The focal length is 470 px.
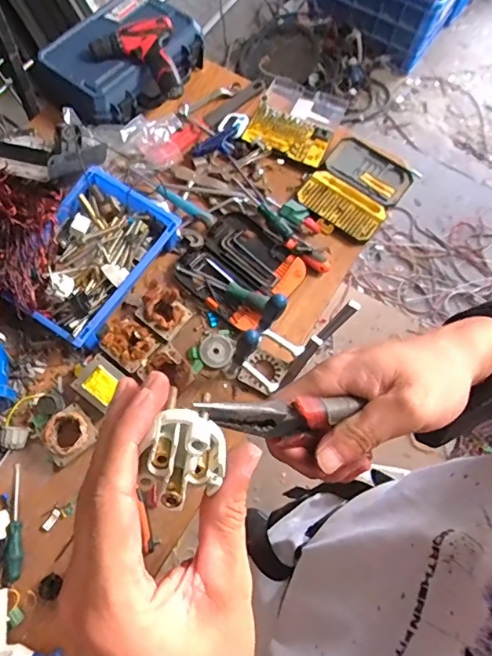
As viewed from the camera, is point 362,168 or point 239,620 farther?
point 362,168

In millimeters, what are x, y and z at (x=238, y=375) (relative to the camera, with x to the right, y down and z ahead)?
(-15, 89, 884)

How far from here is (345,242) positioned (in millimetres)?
1033

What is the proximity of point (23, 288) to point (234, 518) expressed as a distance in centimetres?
72.3

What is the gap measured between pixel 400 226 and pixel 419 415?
1997mm

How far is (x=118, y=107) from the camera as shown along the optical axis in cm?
102.4

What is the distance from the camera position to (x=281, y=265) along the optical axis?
3.199 feet

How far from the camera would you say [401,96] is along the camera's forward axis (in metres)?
2.529

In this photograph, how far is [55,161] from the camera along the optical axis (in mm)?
834

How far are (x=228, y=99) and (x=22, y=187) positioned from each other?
0.573 metres

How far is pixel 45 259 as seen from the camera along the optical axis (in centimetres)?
84.3

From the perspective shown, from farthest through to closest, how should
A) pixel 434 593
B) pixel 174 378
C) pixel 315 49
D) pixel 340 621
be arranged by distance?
pixel 315 49 > pixel 174 378 > pixel 340 621 > pixel 434 593

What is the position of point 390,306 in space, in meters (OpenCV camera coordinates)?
(0.549, -0.083, 1.877)

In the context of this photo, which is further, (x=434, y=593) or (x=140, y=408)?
(x=434, y=593)

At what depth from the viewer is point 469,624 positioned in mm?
277

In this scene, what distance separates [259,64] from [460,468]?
2.424 metres

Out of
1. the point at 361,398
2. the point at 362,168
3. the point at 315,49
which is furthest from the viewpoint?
the point at 315,49

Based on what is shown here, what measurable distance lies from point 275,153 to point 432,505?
889 millimetres

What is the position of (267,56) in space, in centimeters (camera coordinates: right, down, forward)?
(10.0, -135.1, 233.7)

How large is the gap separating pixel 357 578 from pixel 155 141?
0.950 m

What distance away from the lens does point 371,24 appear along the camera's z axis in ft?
8.007

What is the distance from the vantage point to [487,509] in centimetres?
34.2
